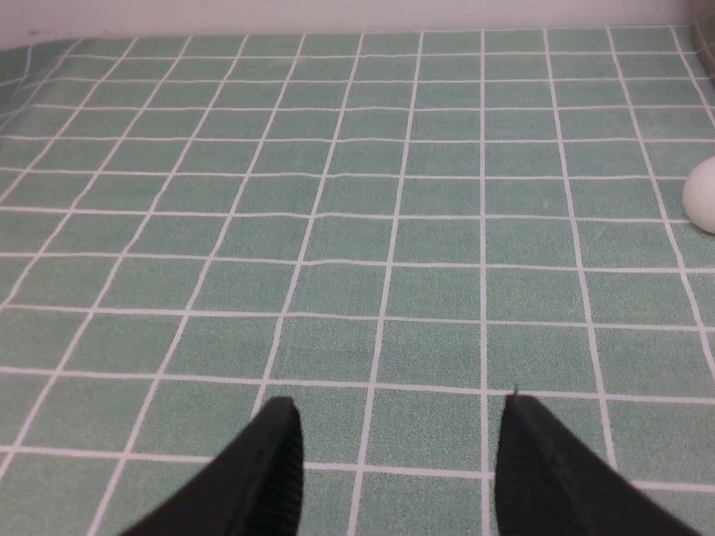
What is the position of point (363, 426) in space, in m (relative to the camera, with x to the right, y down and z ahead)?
(0.002, 0.064, 0.271)

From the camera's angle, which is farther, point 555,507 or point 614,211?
point 614,211

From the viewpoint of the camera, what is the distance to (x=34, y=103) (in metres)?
0.489

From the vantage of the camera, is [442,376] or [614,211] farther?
[614,211]

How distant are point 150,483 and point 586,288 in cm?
21.1

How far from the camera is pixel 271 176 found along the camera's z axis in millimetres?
407

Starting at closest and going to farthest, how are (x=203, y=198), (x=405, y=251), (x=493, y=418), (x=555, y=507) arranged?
1. (x=555, y=507)
2. (x=493, y=418)
3. (x=405, y=251)
4. (x=203, y=198)

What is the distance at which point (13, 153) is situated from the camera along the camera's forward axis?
0.441m

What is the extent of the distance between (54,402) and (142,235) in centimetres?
11.0

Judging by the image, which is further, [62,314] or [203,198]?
[203,198]

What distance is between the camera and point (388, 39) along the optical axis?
53.7cm

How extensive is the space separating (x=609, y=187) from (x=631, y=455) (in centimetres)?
17.6

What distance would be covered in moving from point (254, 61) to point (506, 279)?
0.295 meters

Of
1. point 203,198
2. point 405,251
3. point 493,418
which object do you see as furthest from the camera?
point 203,198

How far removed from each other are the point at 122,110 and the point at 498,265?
29.2cm

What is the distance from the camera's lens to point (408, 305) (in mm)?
320

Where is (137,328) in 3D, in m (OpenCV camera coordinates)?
(-0.103, 0.029, 0.320)

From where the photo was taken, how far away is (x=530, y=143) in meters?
0.416

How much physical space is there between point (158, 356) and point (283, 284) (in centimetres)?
6.8

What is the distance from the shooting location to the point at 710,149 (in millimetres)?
397

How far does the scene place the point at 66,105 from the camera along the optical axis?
0.484m

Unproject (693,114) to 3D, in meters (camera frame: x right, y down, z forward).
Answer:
(0.216, -0.099, 0.427)

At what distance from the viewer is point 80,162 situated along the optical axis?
42.9 cm
